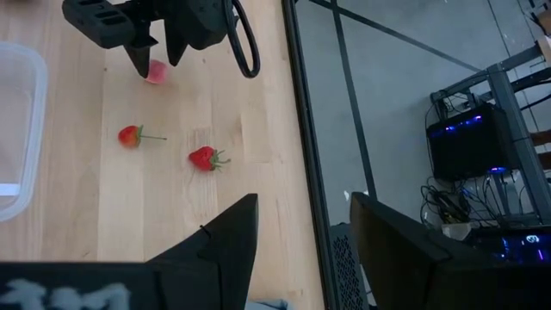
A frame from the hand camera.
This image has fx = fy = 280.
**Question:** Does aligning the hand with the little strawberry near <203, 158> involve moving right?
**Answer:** Nope

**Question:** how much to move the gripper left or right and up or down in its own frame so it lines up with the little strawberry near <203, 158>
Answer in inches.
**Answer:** Left by 4 in and down by 3 in

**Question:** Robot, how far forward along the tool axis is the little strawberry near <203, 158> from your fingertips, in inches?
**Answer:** Approximately 10 in

